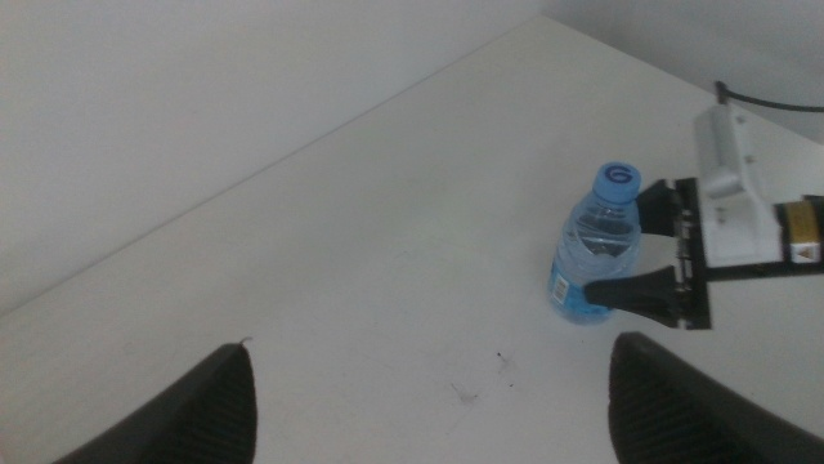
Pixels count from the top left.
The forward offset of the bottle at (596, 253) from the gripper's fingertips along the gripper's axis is 12.2 inches.
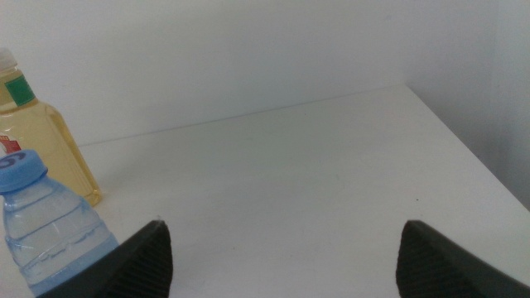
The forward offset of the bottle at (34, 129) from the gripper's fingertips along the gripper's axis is 11.5 inches.
